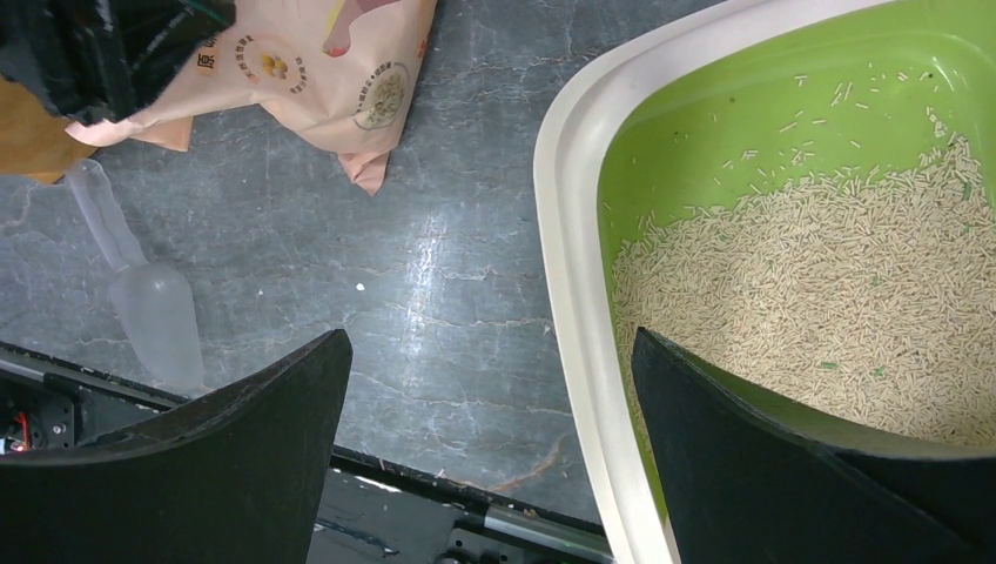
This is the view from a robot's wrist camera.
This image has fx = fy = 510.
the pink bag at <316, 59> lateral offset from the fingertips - Left 10 centimeters
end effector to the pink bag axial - 20 centimeters
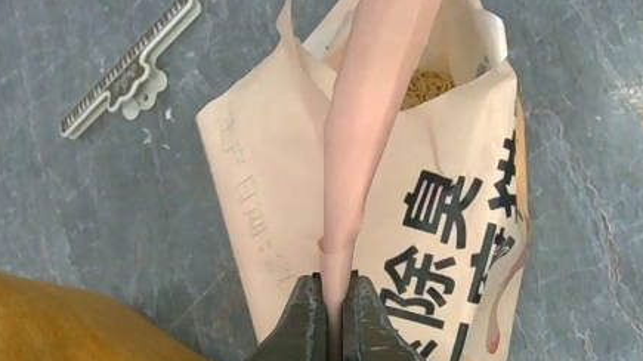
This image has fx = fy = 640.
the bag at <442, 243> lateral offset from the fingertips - Right 3 centimeters
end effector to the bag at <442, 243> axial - 3 centimeters
